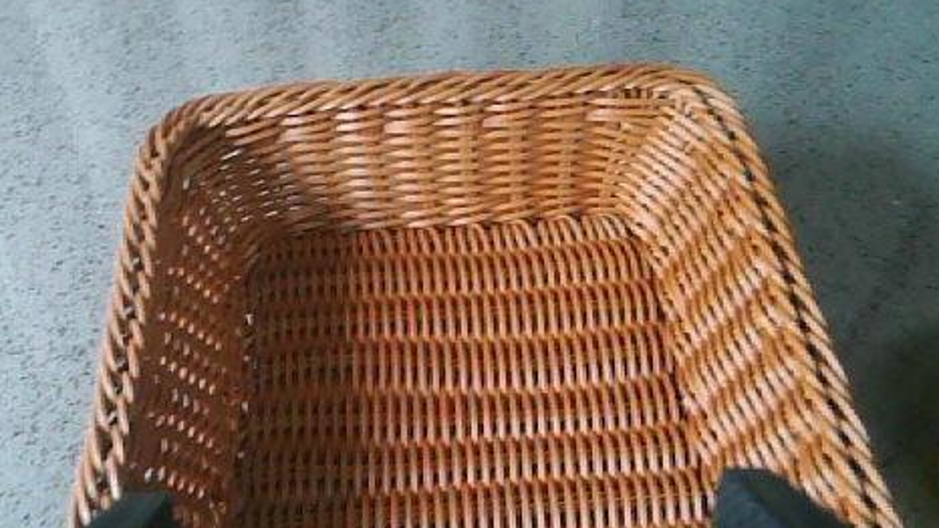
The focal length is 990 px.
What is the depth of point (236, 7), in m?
0.56
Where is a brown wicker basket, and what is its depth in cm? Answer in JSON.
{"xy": [452, 337], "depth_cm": 40.2}
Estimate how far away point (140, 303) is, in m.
0.34
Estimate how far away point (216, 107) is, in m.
0.41
